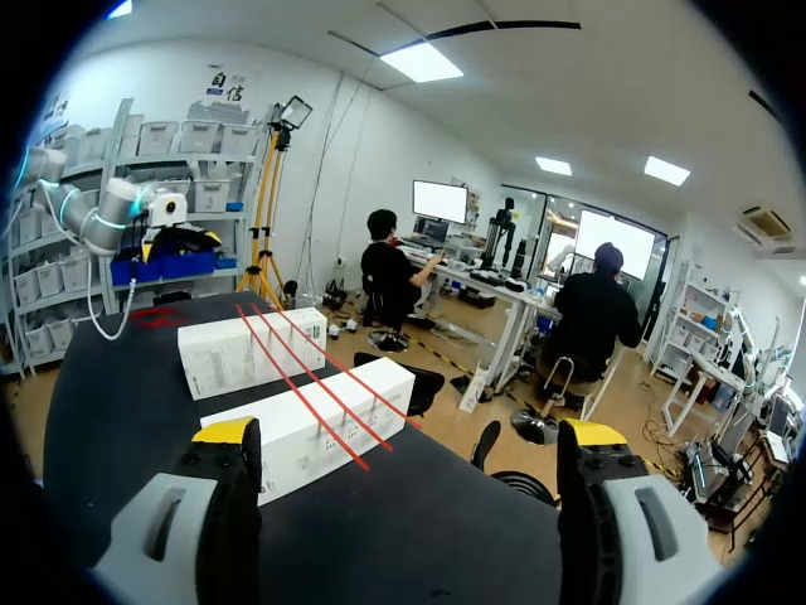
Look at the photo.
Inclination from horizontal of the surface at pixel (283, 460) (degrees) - 89°
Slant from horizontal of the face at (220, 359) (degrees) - 90°
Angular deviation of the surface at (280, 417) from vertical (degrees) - 90°
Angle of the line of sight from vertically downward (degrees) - 71°
